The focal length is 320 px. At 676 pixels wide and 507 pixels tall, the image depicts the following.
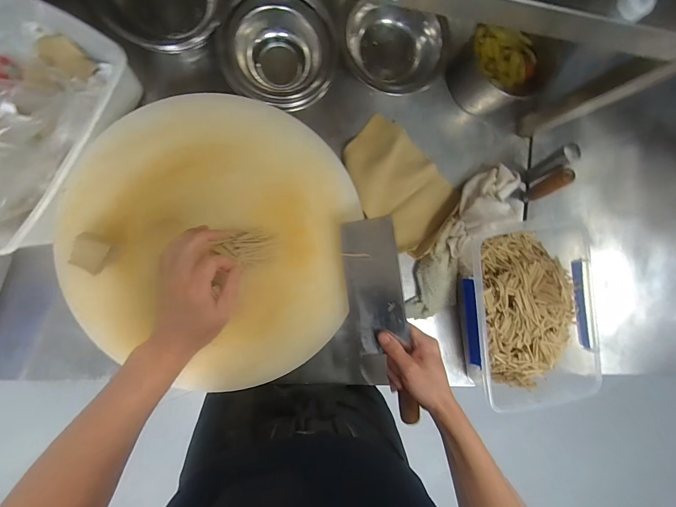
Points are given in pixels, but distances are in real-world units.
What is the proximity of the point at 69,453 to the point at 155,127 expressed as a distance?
38.9 centimetres

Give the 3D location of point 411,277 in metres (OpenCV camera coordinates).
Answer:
(0.137, 0.044, 0.607)

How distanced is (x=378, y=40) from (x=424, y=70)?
0.097 m

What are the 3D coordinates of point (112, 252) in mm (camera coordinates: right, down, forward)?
(-313, -2, 450)

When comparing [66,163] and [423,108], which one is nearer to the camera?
[66,163]

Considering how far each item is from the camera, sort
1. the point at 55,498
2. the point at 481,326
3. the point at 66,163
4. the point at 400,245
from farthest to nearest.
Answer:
the point at 400,245
the point at 481,326
the point at 66,163
the point at 55,498

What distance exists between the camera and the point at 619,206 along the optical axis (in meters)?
0.667

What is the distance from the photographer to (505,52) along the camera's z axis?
56.5 cm

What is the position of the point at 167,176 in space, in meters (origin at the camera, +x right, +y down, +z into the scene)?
(-0.245, -0.111, 0.465)

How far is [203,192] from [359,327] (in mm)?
311

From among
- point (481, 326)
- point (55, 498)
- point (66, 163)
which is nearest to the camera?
point (55, 498)

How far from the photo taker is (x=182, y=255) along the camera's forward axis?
38.4 centimetres

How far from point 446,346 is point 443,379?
0.210m

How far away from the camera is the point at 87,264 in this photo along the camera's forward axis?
0.423m

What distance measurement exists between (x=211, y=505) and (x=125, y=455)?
0.124 meters

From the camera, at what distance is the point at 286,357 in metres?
0.507

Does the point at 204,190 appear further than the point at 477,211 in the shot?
No

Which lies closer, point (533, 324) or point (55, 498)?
point (55, 498)

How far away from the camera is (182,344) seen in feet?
1.220

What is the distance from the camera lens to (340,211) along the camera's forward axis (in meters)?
0.500

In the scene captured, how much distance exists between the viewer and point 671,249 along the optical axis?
2.306 ft

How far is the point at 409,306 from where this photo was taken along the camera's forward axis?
613 millimetres

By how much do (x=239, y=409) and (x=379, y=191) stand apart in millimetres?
399
